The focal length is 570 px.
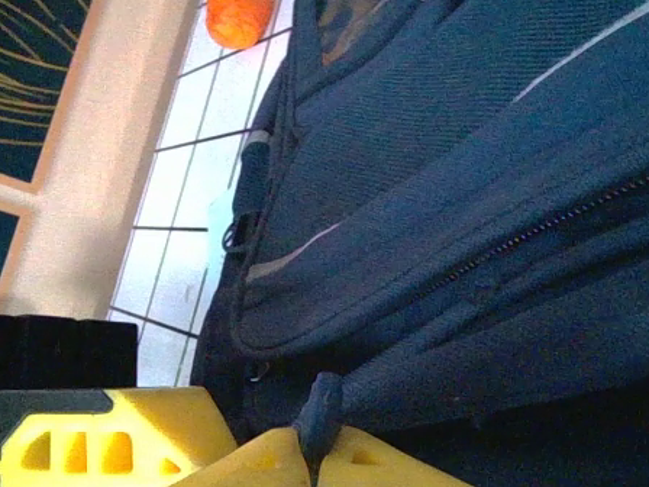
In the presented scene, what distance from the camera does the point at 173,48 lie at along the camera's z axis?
81.1 centimetres

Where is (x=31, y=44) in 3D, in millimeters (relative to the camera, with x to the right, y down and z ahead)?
(-363, -247, 691)

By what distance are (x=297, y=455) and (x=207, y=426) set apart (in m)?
0.079

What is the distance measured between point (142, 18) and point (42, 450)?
0.748 meters

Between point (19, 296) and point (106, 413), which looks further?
point (19, 296)

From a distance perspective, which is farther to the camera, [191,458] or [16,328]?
[16,328]

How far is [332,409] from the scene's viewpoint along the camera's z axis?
0.280 feet

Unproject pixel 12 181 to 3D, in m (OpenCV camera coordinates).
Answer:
(-0.382, -0.075, 0.681)

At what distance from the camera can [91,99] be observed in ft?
2.425

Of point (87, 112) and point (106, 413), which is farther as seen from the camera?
point (87, 112)

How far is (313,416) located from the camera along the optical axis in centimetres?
8.5

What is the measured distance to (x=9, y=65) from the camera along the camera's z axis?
676 millimetres

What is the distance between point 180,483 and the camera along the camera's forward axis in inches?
2.85

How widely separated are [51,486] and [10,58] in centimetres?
68.0

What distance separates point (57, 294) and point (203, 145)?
0.293 meters

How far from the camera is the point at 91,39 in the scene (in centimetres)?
73.8

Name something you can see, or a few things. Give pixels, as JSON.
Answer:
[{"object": "bag", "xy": [530, 160]}]

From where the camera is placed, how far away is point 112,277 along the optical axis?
28.23 inches
